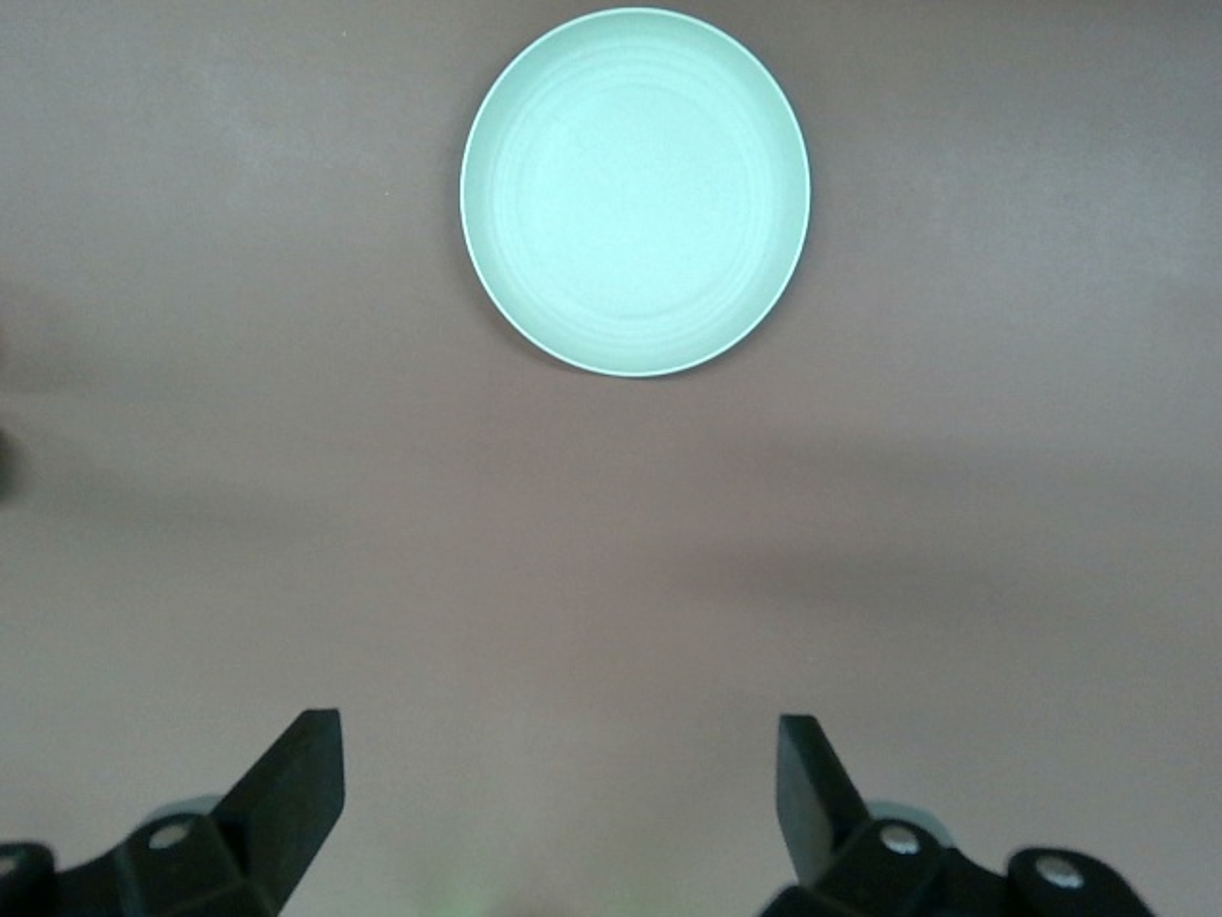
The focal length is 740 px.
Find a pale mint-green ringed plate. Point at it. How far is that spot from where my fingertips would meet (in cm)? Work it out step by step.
Where the fingertips would meet: pixel (567, 730), depth ≈ 16.4 cm
Pale mint-green ringed plate: pixel (634, 195), depth ≈ 49.0 cm
Forward = object depth − fingertip depth = 49.0 − 16.4 = 32.6 cm
Right of the fingertips ≈ 2.3 cm
Down from the fingertips ≈ -23.6 cm
Distance = √(forward² + right² + down²) = √(32.6² + 2.3² + (-23.6)²) = 40.3 cm
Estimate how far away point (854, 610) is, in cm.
57.5
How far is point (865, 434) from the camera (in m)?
0.54
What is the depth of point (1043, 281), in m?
0.51
